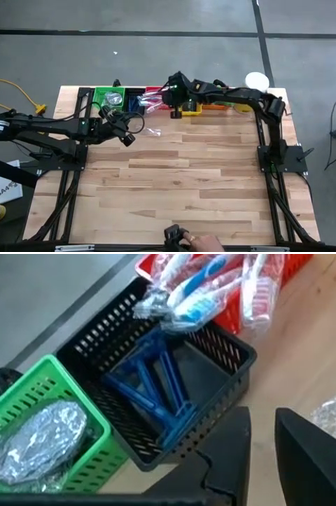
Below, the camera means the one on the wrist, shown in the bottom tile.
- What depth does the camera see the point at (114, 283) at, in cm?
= 187.3
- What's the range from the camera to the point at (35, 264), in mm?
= 2270
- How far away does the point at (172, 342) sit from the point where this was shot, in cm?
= 34.4
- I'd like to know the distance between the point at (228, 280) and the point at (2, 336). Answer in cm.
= 200.4
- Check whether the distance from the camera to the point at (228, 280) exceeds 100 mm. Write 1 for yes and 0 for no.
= 1
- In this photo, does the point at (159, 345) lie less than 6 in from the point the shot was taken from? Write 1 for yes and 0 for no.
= 0
